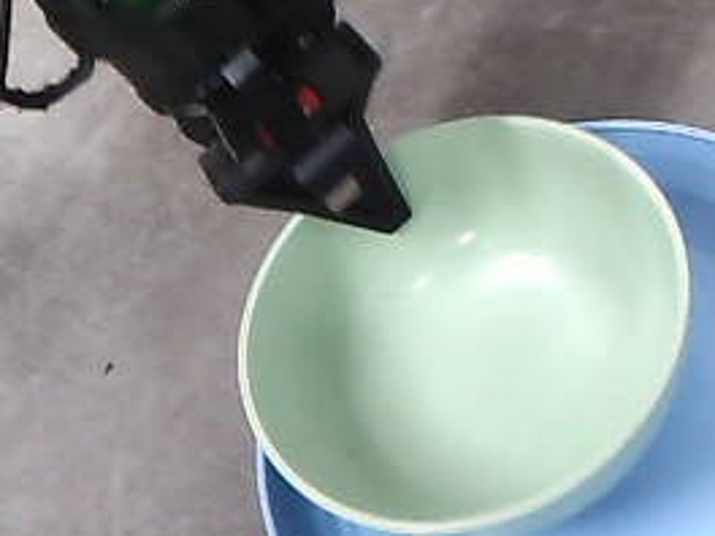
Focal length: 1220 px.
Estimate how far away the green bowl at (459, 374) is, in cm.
35.7
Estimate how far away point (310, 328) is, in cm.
39.1
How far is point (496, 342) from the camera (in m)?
0.39
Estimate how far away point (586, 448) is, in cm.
36.2
